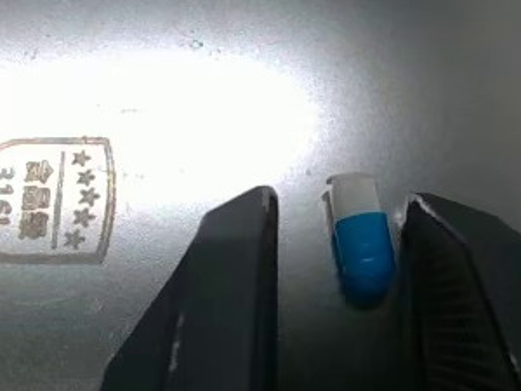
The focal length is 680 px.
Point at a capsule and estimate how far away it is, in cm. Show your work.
Pixel: (362, 230)
Opposite edges: (349, 174), (373, 304)
Size in pixels = sqrt((373 - 349)^2 + (304 - 174)^2) = 132 px
Actual size ≈ 2.0 cm
Depth = focal length * actual size / size in pixels = 680 * 2.0 / 132 = 10.3 cm
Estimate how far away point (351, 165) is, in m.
0.107
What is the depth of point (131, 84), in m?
0.110
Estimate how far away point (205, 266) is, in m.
0.078
